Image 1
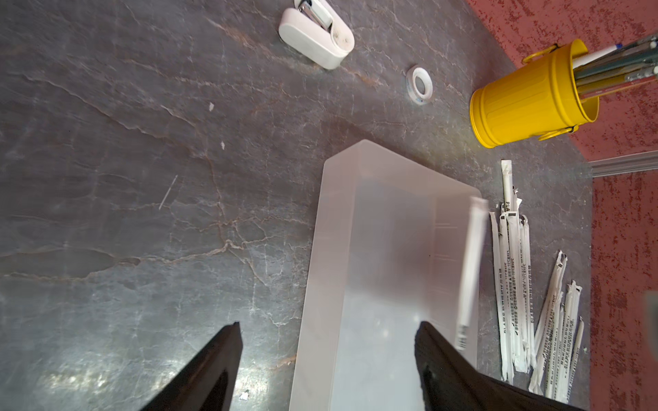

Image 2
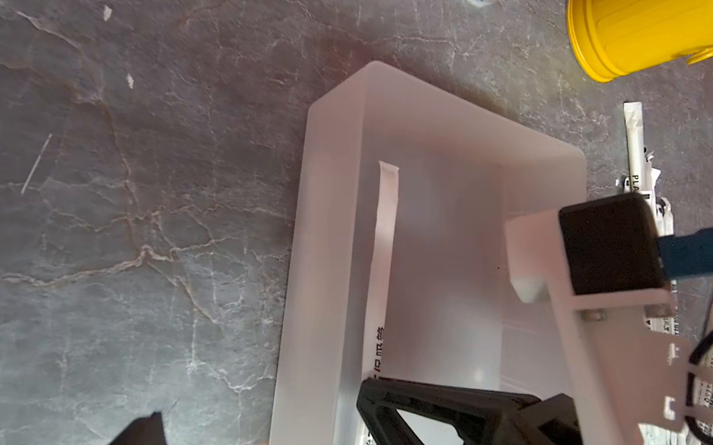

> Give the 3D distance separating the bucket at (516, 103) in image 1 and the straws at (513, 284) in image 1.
Estimated: 267 millimeters.
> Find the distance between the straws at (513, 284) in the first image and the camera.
Around 382 millimeters.
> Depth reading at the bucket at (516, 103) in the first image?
312 millimeters from the camera.
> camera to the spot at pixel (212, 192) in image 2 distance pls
Somewhere near 191 millimeters.
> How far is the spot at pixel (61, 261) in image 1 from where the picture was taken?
Depth: 137 millimeters.
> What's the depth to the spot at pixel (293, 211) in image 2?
Estimated at 214 millimeters.
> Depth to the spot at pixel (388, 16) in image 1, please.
The camera is 290 millimeters from the spot at pixel (388, 16) in image 1.
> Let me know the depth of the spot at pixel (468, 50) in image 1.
Close to 375 millimeters.
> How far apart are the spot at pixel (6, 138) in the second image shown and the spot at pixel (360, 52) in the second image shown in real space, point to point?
Around 184 millimeters, point to point.
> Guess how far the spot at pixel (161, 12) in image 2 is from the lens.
Somewhere near 181 millimeters.
